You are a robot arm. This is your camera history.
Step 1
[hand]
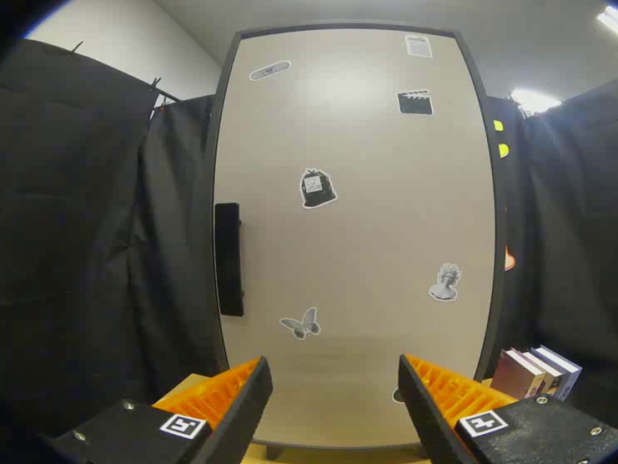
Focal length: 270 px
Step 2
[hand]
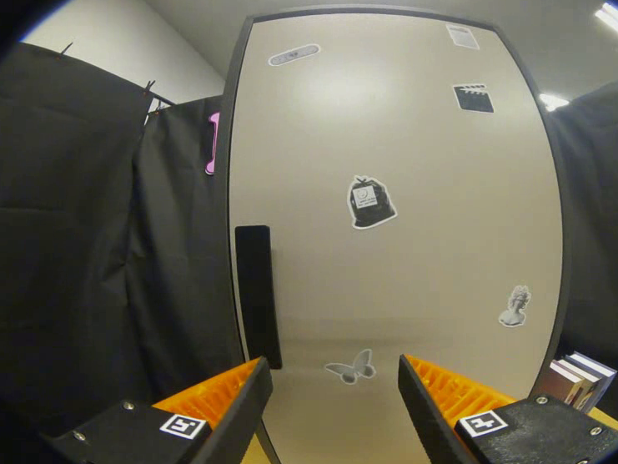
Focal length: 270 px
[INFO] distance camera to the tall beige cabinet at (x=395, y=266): 230 mm
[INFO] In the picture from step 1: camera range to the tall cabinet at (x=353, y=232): 302 mm
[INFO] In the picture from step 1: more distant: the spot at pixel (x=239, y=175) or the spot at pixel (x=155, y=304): The spot at pixel (x=155, y=304)
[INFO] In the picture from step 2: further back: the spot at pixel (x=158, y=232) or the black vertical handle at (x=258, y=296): The spot at pixel (x=158, y=232)
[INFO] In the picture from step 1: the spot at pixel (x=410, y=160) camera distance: 290 mm
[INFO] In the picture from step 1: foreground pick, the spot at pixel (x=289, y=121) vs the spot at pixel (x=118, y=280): The spot at pixel (x=289, y=121)
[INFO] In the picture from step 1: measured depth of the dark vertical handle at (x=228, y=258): 307 mm
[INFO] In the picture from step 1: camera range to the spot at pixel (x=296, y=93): 315 mm
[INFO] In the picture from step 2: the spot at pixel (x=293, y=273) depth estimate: 245 mm
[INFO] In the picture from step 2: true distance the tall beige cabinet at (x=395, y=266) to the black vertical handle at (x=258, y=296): 124 mm
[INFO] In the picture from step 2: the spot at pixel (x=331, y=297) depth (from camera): 239 mm
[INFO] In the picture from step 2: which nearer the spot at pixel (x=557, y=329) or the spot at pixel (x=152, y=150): The spot at pixel (x=557, y=329)
